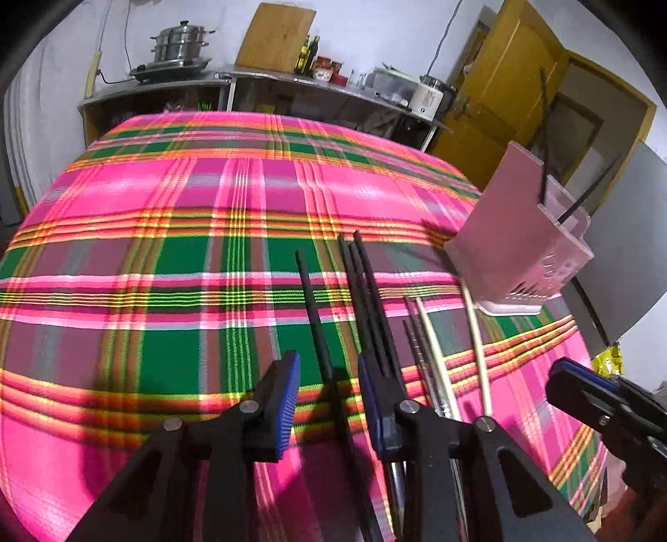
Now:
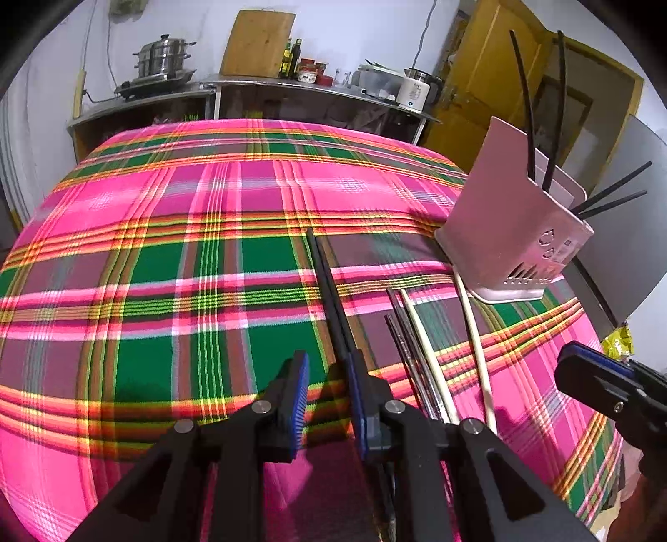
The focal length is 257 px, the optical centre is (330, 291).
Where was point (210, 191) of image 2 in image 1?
[233, 186]
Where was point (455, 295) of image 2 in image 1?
[462, 306]
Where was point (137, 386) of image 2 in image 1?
[164, 378]
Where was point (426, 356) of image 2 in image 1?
[435, 361]
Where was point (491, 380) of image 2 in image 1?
[490, 386]
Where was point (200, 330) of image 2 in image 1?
[229, 326]
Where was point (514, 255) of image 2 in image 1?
[518, 272]
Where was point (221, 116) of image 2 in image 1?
[235, 107]
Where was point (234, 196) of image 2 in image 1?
[258, 194]
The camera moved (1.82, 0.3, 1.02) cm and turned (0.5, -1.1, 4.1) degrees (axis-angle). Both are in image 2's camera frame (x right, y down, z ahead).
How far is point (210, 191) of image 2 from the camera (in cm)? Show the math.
Same point in image 1: (233, 186)
Lens distortion: too large to triangulate
Depth ≈ 20.5 cm
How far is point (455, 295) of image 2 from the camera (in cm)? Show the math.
Same point in image 1: (462, 306)
Lens distortion: too large to triangulate
Depth ≈ 19.0 cm
